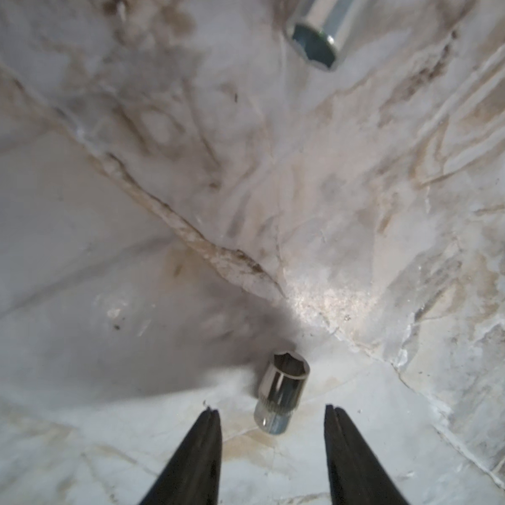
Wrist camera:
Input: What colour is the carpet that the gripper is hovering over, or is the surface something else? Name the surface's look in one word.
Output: Marble
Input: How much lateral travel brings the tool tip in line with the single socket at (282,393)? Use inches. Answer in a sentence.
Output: With respect to the gripper tips, the lateral displacement of the single socket at (282,393) is 0.1 inches right.
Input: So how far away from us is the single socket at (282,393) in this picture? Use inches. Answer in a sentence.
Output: Along the camera's viewing axis, the single socket at (282,393) is 3.9 inches out.
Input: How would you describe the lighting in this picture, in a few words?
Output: Dim and uneven, with a bright glare spot
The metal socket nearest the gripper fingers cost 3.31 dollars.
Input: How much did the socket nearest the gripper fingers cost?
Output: It cost 3.31 dollars.
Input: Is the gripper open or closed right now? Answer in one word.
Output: Open
